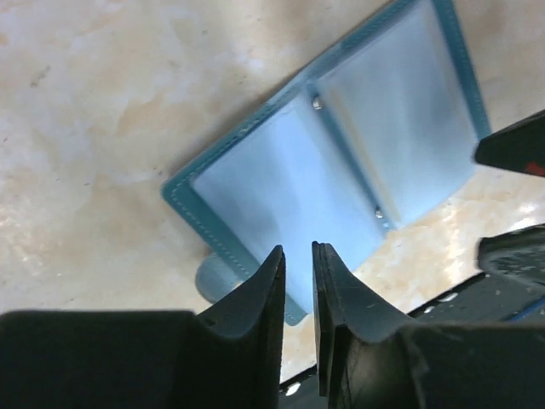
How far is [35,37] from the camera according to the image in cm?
12.9

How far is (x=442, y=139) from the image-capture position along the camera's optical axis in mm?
195

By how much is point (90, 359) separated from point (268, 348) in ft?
0.143

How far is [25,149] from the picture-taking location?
140mm

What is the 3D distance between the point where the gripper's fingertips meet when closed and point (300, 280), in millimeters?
53

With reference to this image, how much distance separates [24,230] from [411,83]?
180mm

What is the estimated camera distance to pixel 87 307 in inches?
6.73

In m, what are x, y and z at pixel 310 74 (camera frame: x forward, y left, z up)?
(0.161, -0.017, 0.057)

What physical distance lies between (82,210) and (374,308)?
12.4cm

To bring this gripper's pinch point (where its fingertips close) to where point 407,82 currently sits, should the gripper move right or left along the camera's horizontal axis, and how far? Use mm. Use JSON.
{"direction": "right", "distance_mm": 52}

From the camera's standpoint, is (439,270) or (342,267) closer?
(342,267)

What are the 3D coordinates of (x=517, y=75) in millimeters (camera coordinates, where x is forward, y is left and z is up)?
(200, -142, 75)

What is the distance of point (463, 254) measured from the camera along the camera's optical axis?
0.797ft

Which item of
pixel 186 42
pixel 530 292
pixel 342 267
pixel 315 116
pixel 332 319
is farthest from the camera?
pixel 530 292

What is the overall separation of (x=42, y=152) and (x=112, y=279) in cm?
6.1

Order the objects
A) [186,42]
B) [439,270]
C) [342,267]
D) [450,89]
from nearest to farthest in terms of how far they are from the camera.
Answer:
[342,267]
[186,42]
[450,89]
[439,270]

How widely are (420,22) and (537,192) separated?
164 millimetres

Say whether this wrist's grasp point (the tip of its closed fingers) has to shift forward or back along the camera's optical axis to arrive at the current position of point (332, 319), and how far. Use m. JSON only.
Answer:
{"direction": "back", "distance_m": 0.070}

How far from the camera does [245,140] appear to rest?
0.158m

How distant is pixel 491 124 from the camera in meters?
0.208

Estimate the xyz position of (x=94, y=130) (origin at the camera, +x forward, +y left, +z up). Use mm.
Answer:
(145, 67, 28)

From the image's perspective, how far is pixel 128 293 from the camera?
6.88 inches

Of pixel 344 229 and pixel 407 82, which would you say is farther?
pixel 344 229

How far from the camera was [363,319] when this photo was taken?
0.076 meters

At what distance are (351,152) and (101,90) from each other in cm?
10.8

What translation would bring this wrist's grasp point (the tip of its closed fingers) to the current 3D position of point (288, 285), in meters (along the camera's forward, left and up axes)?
(0.047, 0.004, -0.023)
